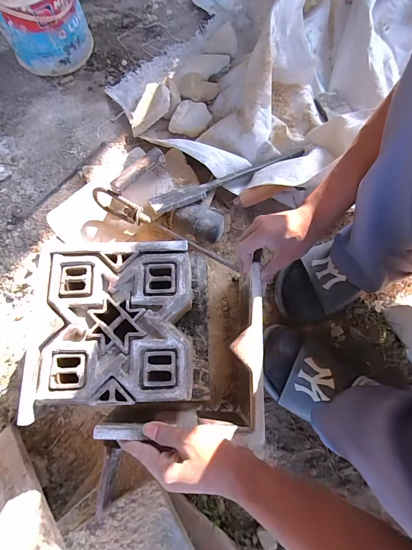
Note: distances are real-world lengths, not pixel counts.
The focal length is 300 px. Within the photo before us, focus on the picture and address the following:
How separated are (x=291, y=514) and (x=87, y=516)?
0.950 ft

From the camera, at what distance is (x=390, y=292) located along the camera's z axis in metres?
0.56

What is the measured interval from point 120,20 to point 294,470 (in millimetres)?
989

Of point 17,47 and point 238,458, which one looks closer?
point 238,458

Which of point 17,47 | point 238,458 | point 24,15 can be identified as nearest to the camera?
point 238,458

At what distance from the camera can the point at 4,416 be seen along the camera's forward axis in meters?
0.51

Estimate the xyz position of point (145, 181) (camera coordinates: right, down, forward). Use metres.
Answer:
(-0.117, -0.182, 0.557)

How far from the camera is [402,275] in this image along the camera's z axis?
1.508 feet

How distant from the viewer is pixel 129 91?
62.0 centimetres

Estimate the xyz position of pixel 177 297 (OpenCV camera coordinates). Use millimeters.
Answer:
(-41, 28, 423)

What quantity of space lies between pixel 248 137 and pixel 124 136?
0.27 metres

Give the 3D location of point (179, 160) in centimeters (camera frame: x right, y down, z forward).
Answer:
(-5.1, -22.8, 56.8)

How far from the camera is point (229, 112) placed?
604 millimetres

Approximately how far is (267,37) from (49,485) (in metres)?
0.81

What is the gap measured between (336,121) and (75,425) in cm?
68.5

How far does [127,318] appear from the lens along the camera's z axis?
0.42 metres

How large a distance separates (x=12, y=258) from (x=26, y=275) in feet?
0.16

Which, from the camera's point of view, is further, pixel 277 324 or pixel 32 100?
pixel 32 100

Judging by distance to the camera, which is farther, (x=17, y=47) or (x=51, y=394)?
(x=17, y=47)

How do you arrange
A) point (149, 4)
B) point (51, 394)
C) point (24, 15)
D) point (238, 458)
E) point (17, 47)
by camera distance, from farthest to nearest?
1. point (149, 4)
2. point (17, 47)
3. point (24, 15)
4. point (51, 394)
5. point (238, 458)

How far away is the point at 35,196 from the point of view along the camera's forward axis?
22.71 inches

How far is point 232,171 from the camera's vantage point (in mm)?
555

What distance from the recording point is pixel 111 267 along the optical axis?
0.43 meters
